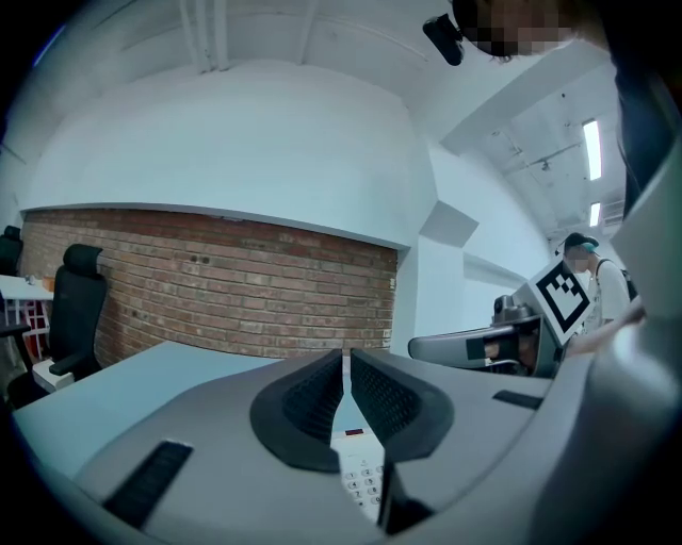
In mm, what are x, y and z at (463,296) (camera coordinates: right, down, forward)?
(769, 162, 894)

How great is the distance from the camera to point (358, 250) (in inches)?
36.20

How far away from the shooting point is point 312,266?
32.61 inches

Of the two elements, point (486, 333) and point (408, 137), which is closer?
point (486, 333)

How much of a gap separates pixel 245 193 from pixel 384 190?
0.735 metres

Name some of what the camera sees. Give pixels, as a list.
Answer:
- keypad (363, 473)

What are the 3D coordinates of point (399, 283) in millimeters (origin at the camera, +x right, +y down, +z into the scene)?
(336, 75, 945)

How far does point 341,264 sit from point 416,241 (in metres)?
0.435

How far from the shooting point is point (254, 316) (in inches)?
27.90

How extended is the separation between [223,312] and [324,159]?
947 mm

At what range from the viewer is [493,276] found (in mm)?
1349

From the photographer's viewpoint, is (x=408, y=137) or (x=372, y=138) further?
(x=408, y=137)

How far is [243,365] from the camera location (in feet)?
1.884

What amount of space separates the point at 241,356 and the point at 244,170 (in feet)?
2.952

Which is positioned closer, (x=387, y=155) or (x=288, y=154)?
(x=288, y=154)

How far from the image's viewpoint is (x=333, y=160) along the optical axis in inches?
30.78

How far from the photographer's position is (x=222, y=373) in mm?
473

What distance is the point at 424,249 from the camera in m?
0.833
